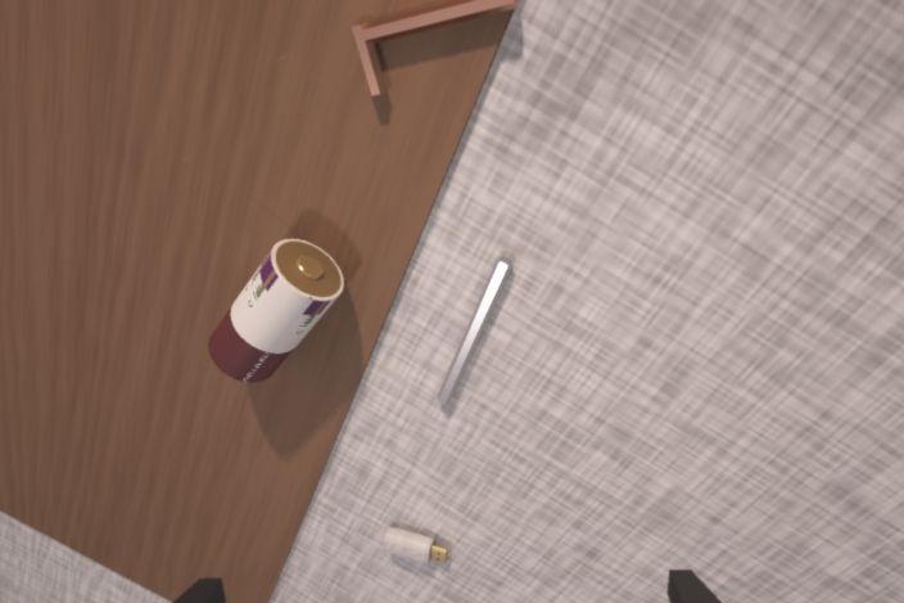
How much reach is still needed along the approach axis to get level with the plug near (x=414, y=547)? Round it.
Around 13 cm.
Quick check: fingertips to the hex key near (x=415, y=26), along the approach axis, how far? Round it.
Around 9 cm.
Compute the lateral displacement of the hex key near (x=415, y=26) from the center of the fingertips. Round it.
1 cm to the left.
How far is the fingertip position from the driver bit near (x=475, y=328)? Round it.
Around 11 cm.
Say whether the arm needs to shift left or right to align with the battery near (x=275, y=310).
Left.
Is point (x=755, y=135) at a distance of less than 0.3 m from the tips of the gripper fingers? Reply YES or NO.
YES.
